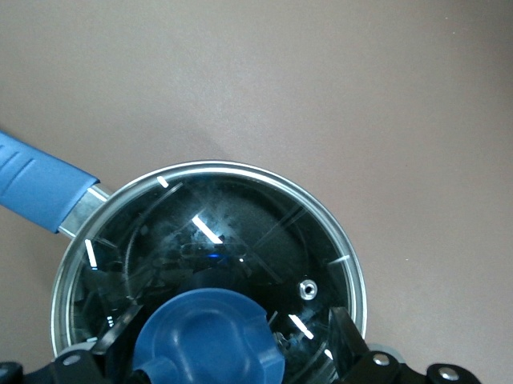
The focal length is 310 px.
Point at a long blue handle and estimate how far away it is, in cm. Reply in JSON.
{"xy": [42, 187], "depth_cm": 16.5}
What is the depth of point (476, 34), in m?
0.268
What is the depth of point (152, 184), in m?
0.173
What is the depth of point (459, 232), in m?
0.274
